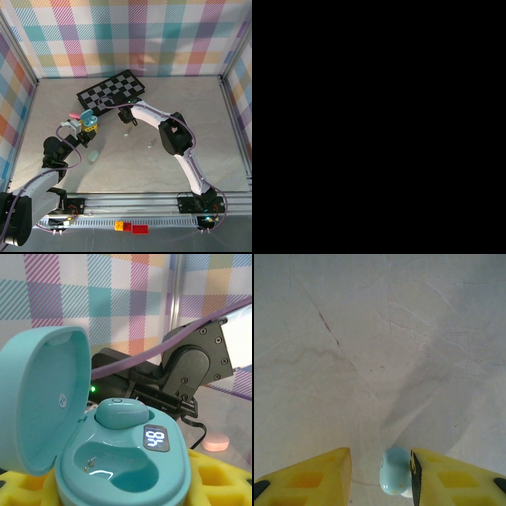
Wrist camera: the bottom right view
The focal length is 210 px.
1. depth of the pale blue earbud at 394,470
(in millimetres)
95 mm
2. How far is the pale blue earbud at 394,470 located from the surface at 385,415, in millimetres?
26 mm
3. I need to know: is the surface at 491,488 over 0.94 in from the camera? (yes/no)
Yes
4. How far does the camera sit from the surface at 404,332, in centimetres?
10.5 cm
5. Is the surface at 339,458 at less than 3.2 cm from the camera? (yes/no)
No
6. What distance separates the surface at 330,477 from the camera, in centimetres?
6.5 cm
